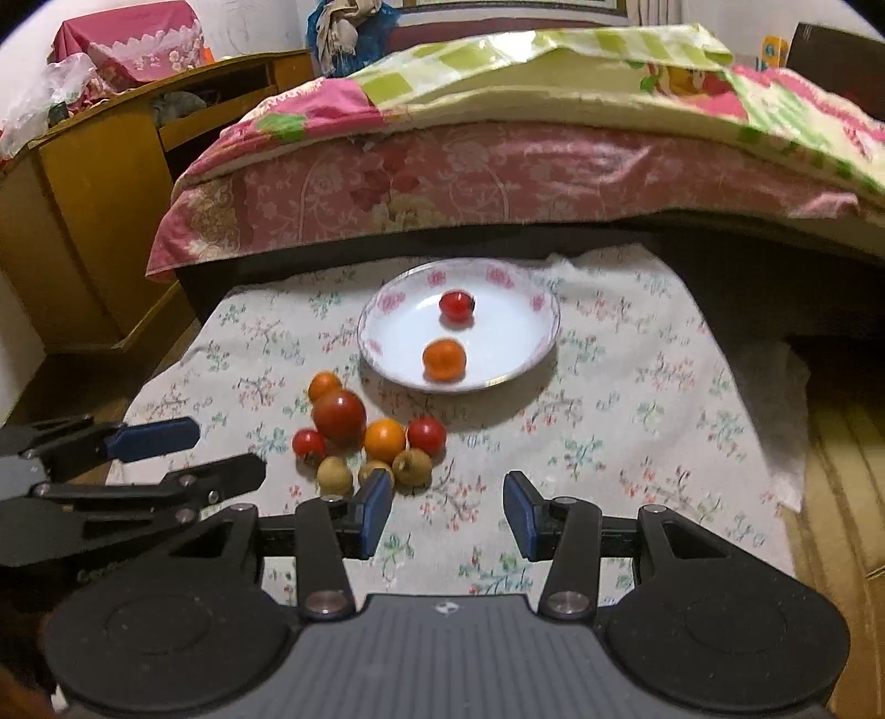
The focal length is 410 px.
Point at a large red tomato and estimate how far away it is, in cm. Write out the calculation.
Position in the image: (339, 413)
Endpoints: (317, 400), (363, 431)
Span in the image = √((363 - 317)² + (431 - 400)²) = 55 px
Actual span ≈ 4.3 cm
Distance = focal length · actual span / span in the image = 410 · 4.3 / 55 = 32.1 cm
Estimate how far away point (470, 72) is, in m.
0.371
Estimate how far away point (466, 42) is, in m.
0.391
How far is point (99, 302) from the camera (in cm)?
64.8
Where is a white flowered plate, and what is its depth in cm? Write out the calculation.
Position in the image: (511, 333)
Endpoints: (358, 326), (558, 326)
Span in the image = 558 - 358 = 200 px
Actual span ≈ 18.1 cm
Distance = focal length · actual span / span in the image = 410 · 18.1 / 200 = 37.1 cm
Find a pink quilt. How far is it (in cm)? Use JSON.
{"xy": [484, 173], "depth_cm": 41.1}
